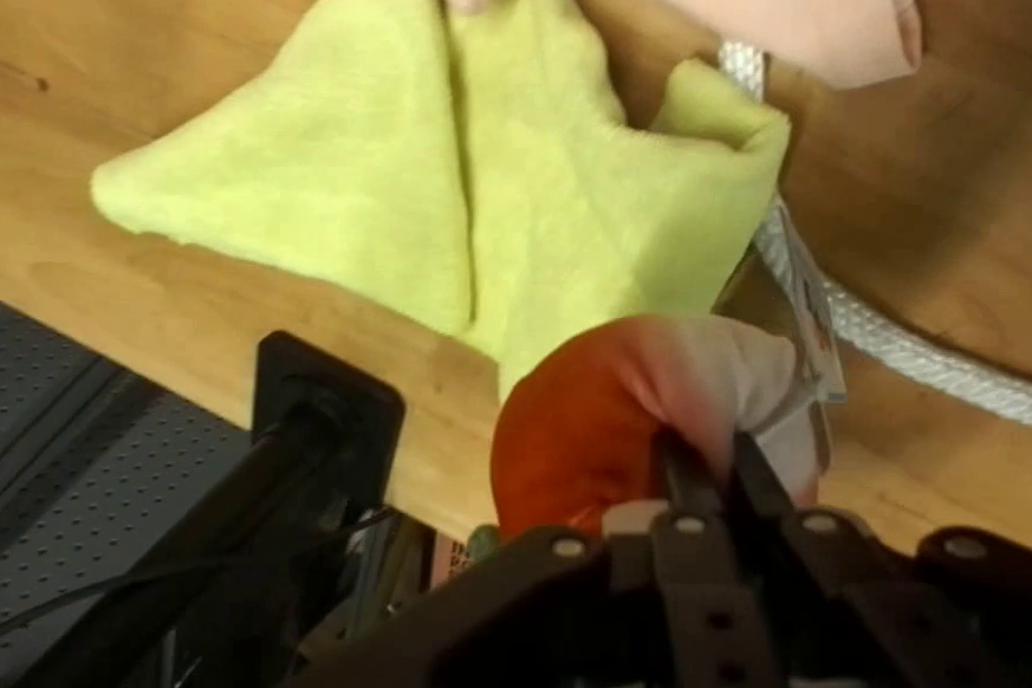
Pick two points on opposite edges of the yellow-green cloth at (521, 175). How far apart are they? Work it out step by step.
Real span ≈ 17.1 cm
Endpoints: (268, 67), (734, 266)
Span in the image = √((734 − 268)² + (266 − 67)²) = 507 px
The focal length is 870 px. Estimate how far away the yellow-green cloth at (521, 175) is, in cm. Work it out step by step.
Distance = focal length × real span / span in the image = 870 × 17.1 / 507 = 29.3 cm
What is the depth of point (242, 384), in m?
0.44
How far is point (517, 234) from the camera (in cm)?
31.8
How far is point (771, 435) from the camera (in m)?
0.17
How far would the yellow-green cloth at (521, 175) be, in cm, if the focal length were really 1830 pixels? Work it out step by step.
Distance = focal length × real span / span in the image = 1830 × 17.1 / 507 = 61.7 cm
